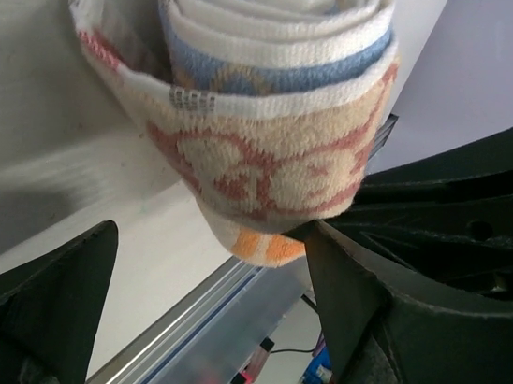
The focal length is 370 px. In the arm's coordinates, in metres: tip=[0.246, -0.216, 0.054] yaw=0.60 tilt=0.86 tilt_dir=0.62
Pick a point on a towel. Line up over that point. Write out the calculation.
Towel: at (264, 112)
Spot straight below the gripper: (135, 165)
Error right in the picture ≈ 0.005 m
Error up in the picture ≈ 0.064 m
Picture right, in the arm's axes = (cos(yaw), sin(yaw)) = (cos(0.60), sin(0.60)) = (0.825, 0.565)
Picture up, in the arm's axes = (-sin(yaw), cos(yaw)) = (-0.565, 0.825)
Move = error right × picture right + error up × picture up = 0.005 × (0.825, 0.565) + 0.064 × (-0.565, 0.825) = (-0.032, 0.056) m
New position = tip + move = (0.246, -0.216) + (-0.032, 0.056) = (0.214, -0.160) m
Length of the move = √((-0.032)² + 0.056²) = 0.064 m
Lined up already (within 0.02 m)? 0.064 ≥ 0.02, so no
